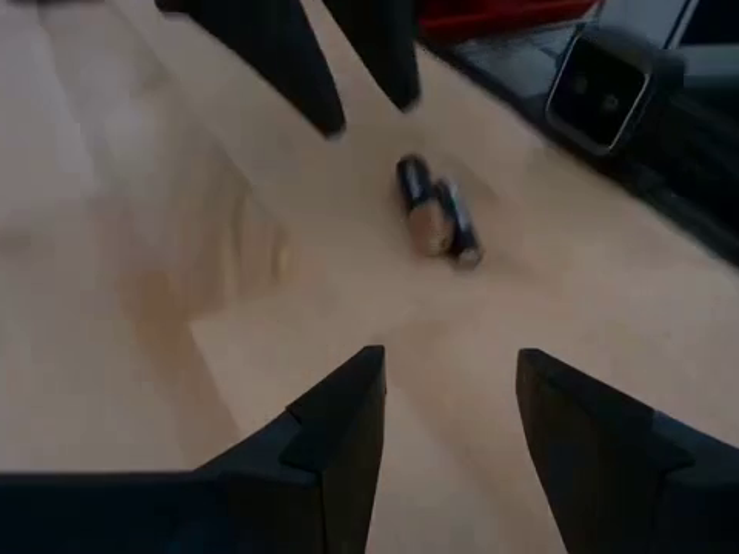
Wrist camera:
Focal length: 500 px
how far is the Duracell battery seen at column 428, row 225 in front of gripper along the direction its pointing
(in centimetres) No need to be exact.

Approx. 9 cm.

